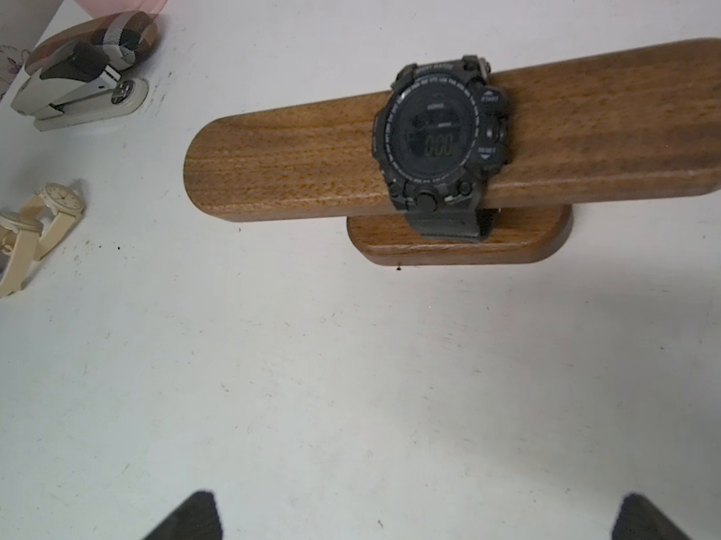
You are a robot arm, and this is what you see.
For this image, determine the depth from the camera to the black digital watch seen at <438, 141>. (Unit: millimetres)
The black digital watch seen at <438, 141> appears at a camera distance of 167 mm.

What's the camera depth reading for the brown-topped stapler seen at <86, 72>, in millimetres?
The estimated depth of the brown-topped stapler seen at <86, 72> from the camera is 422 mm.

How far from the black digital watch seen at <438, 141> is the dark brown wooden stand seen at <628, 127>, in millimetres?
Measured point to point, the dark brown wooden stand seen at <628, 127> and the black digital watch seen at <438, 141> are 67 mm apart.

